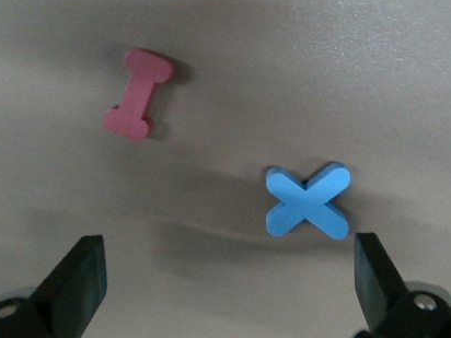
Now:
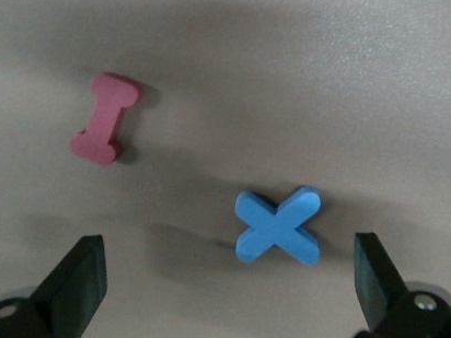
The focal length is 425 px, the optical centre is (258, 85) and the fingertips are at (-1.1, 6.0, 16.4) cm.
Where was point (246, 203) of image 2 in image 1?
[277, 177]
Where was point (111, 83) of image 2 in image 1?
[144, 58]
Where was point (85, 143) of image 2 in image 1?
[119, 118]
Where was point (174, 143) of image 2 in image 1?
[205, 120]
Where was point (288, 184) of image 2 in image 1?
[318, 160]
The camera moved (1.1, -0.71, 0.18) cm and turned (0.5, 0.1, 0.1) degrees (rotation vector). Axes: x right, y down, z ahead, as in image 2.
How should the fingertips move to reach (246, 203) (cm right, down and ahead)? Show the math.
Match in image 1: (277, 177)
Lens distortion: small
Without the rotation = (277, 177) rotated by (-0.5, -0.1, -0.1) degrees = (276, 181)
Shift in x = 276 − 246 = 30 px
Pixels from centre = 276 − 258 = 18 px
Depth = (focal length × move right − pixels from centre × move ahead) ÷ shift = (425 × 1.1 − 18 × 0.18) ÷ 30 = (467.5 − 3.24) ÷ 30 = 464.26 ÷ 30 = 15.5 cm
Right of the camera = (x − centre x) × depth ÷ focal length = (246 − 258) × 15.5 ÷ 425 = -0.4 cm
Down from the camera = (y − centre y) × depth ÷ focal length = (203 − 85) × 15.5 ÷ 425 = 4.3 cm
From the fingertips = (right, down, depth) − fingertips = (-0.4, 4.3, 15.5) − (-1.1, 6.0, 16.4) = (0.7, -1.7, -0.9) cm
Is that point where the fingertips would close? maybe
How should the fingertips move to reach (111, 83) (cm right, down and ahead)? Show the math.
Match in image 1: (144, 58)
Lens distortion: small
Without the rotation = (144, 58) rotated by (-0.5, -0.1, -0.1) degrees = (143, 62)
Shift in x = 143 − 111 = 32 px
Pixels from centre = 143 − 258 = -115 px
Depth = (focal length × move right − pixels from centre × move ahead) ÷ shift = (425 × 1.1 − (-115) × 0.18) ÷ 32 = (467.5 − (-20.7)) ÷ 32 = 488.2 ÷ 32 = 15.3 cm
Right of the camera = (x − centre x) × depth ÷ focal length = (111 − 258) × 15.3 ÷ 425 = -5.3 cm
Down from the camera = (y − centre y) × depth ÷ focal length = (83 − 85) × 15.3 ÷ 425 = -0.1 cm
From the fingertips = (right, down, depth) − fingertips = (-5.3, -0.1, 15.3) − (-1.1, 6.0, 16.4) = (-4.2, -6.1, -1.1) cm
Is that point where the fingertips would close? no
